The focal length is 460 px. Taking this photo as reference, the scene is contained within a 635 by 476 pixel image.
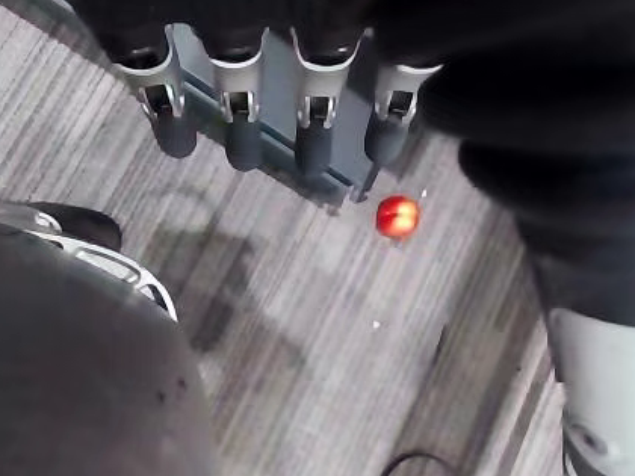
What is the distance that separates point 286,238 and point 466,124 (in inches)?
22.12

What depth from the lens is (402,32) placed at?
6.6 cm

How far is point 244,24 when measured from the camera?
9.0 centimetres

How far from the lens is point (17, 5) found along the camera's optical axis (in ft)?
1.740

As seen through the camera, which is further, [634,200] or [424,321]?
[424,321]

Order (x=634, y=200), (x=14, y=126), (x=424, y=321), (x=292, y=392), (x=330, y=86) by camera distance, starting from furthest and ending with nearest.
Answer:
(x=424, y=321) → (x=292, y=392) → (x=14, y=126) → (x=330, y=86) → (x=634, y=200)

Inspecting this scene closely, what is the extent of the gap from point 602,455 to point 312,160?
0.415ft

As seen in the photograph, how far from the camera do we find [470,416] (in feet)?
2.383

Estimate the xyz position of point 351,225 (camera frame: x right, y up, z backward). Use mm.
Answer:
(49, 17, -665)

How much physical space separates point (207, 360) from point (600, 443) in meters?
0.532

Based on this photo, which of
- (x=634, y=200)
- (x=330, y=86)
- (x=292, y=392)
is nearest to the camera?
(x=634, y=200)

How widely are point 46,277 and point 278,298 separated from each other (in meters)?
0.482

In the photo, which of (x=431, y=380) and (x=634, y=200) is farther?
(x=431, y=380)

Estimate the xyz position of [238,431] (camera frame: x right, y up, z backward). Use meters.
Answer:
(-0.105, -0.257, -0.592)

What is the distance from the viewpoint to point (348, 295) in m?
0.659

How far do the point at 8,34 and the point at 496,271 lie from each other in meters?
0.732

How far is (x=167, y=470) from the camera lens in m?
0.126

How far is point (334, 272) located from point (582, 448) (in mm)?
544

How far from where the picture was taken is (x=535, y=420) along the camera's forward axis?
772 millimetres

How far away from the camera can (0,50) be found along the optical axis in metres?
0.521

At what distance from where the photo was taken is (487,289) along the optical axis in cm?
74.5

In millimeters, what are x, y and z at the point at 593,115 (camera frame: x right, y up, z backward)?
(33, 14, -59)

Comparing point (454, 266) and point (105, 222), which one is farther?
point (454, 266)
